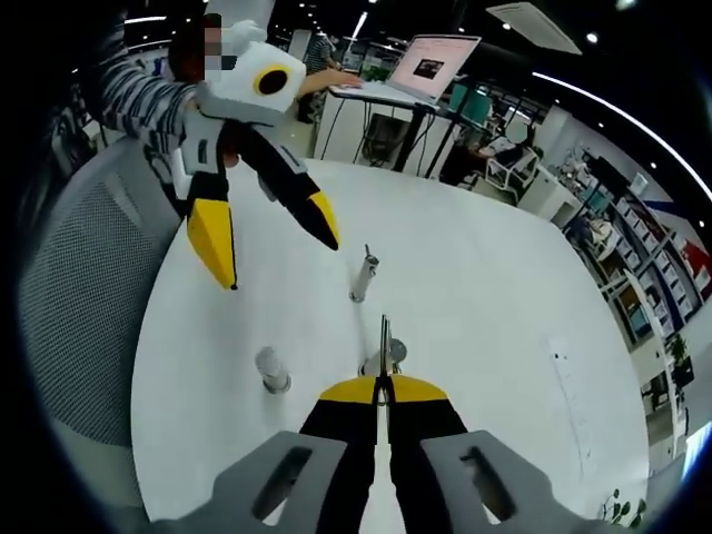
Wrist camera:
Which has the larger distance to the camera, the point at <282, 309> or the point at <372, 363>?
the point at <282, 309>
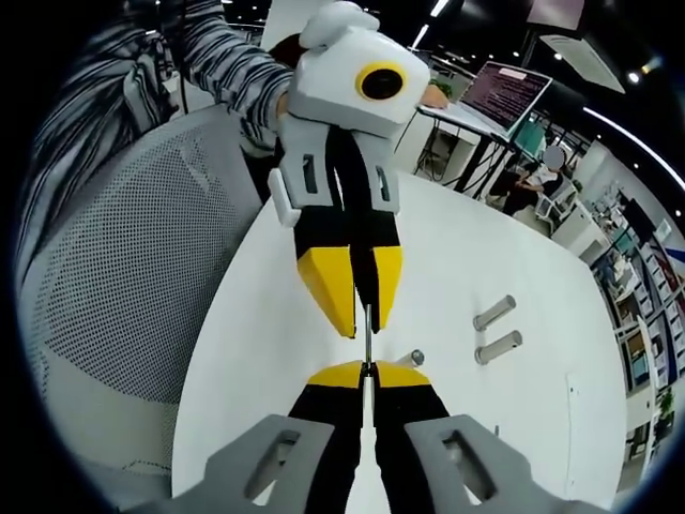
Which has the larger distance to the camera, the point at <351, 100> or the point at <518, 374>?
the point at <518, 374>
